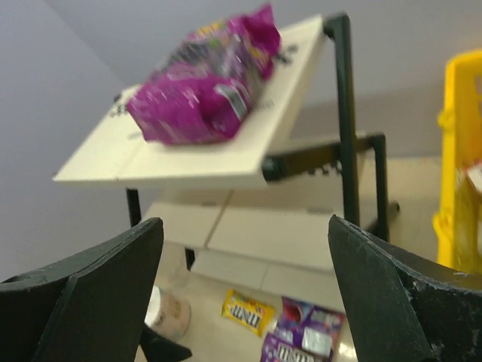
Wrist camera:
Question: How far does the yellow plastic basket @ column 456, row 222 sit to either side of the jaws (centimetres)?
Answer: For the yellow plastic basket @ column 456, row 222: 24.1 centimetres right.

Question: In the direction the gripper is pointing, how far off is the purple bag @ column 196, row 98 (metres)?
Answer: Still 0.148 metres.

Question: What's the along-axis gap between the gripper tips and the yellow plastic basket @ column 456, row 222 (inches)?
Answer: Roughly 4.0 inches.

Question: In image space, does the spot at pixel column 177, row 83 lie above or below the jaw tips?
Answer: In the image, the spot at pixel column 177, row 83 is above the jaw tips.

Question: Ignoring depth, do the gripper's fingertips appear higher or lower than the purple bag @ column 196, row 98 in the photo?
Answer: In the photo, the gripper's fingertips appear lower than the purple bag @ column 196, row 98.

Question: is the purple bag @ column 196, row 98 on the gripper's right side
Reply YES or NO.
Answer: NO.

